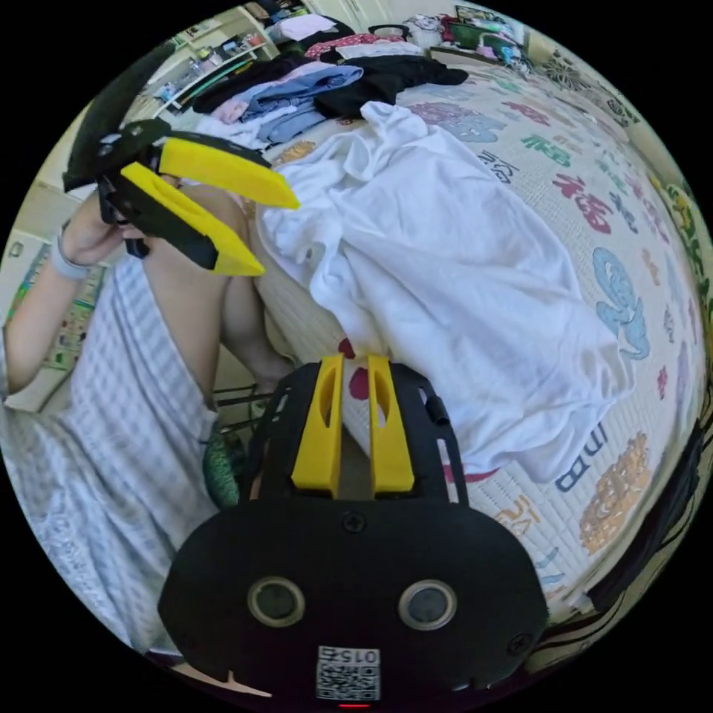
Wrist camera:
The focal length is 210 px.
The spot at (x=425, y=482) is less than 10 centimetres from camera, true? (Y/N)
Y

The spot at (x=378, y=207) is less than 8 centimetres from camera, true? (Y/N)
N

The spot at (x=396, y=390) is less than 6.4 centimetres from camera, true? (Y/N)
N

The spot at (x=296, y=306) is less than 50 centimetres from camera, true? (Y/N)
Y

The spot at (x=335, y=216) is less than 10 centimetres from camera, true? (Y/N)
N

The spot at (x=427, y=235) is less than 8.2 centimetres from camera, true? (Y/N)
N

